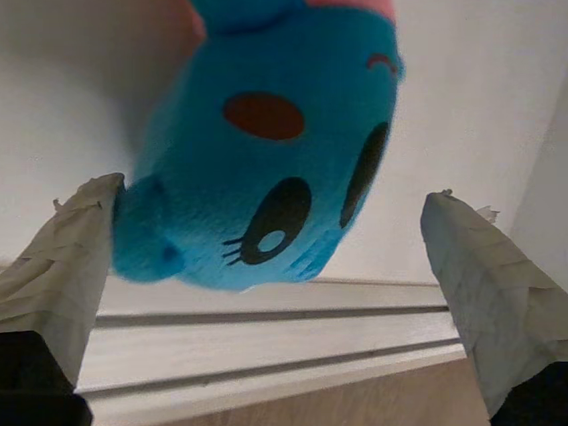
What's the camera's distance to the surface at (197, 241)? A rough figure will do. Maybe 5 inches.
So how far away from us is the blue plush toy at (262, 164) in this picture? A rough figure will do. Maybe 5 inches.
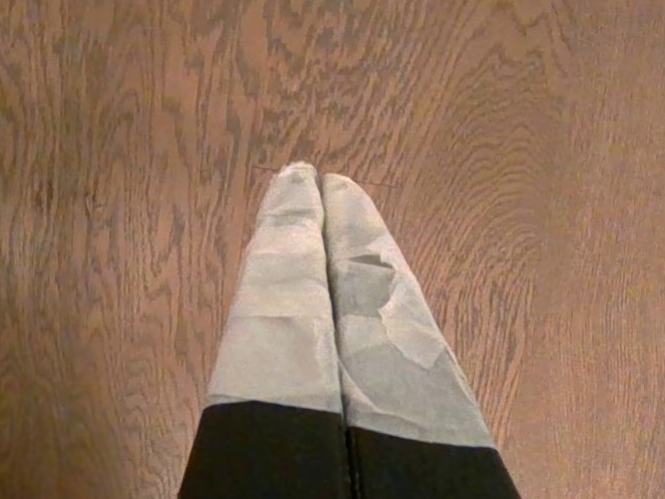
What's the camera's distance to the surface at (650, 63)? A rough figure will do. Maybe 23 inches.
So how far away from us is the surface at (494, 322) in this picture? A rough figure will do. Maybe 23 inches.
